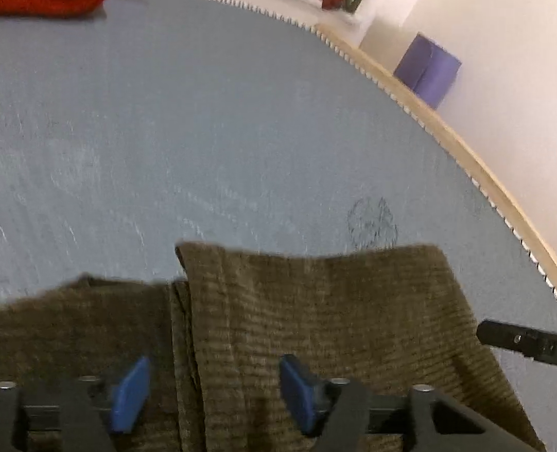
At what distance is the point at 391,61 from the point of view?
4.275ft

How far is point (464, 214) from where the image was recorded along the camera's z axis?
1.936 ft

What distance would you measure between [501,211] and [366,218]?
1.768 ft

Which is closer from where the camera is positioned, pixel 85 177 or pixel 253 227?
pixel 85 177

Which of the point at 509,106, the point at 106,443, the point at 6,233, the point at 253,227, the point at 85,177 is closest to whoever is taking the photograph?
the point at 106,443

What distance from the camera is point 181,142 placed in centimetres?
34.6

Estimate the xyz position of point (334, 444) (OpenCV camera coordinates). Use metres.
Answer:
(0.013, 0.044, 0.068)

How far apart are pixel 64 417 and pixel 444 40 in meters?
1.504

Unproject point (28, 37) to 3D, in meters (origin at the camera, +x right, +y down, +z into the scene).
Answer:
(-0.325, -0.275, 0.397)

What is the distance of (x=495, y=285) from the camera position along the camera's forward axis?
1.537 feet

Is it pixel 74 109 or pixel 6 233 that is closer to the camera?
pixel 6 233

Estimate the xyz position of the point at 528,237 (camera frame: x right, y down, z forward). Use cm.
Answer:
(54.7, 0.6, 70.0)

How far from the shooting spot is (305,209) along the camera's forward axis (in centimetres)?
35.7

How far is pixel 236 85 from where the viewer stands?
0.516 m

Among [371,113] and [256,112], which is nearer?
[256,112]

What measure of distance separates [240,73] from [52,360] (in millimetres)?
522

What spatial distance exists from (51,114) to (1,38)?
0.238 metres

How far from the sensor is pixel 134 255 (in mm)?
226

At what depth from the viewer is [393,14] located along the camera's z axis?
128.0 cm

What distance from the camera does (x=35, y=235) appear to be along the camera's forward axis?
0.655 feet

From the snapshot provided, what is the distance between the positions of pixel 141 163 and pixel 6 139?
117mm

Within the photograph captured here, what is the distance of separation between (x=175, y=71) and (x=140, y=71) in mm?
57

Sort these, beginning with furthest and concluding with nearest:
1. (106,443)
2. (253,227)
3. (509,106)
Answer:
(509,106) > (253,227) > (106,443)
